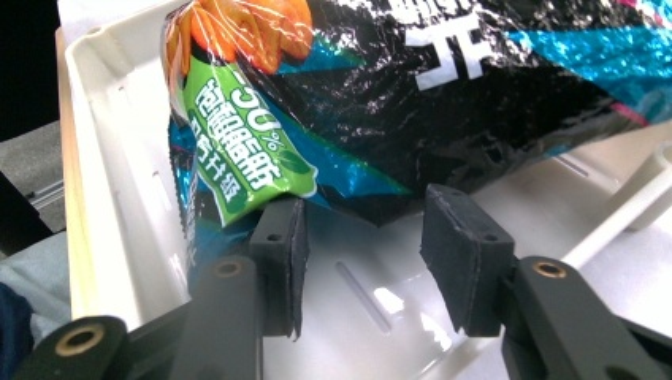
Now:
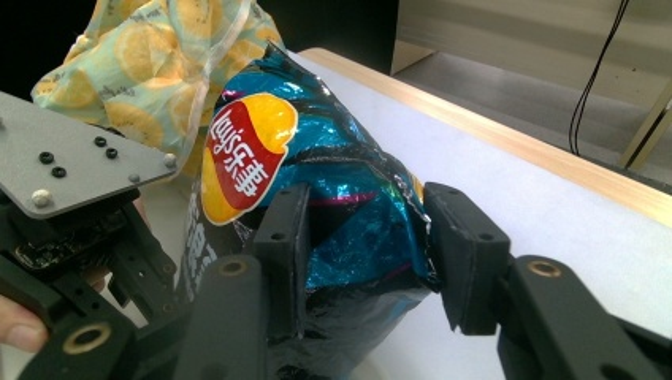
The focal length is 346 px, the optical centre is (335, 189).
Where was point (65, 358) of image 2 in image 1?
on the gripper
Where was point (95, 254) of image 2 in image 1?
moved
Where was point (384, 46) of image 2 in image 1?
out of view
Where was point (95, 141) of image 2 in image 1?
out of view
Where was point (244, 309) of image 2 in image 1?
on the gripper
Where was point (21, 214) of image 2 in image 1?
out of view
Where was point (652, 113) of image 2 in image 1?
out of view
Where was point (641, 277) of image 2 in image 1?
out of view
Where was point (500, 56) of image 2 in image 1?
out of view
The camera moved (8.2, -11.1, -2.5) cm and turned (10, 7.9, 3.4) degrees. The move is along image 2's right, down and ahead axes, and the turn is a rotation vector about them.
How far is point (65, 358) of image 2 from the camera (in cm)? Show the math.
Same point in image 1: it moves with the camera, so can't triangulate
Depth ~ 5.2 cm
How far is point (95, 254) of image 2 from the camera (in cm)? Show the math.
Same point in image 1: it moved, so can't triangulate
Depth ~ 18.1 cm
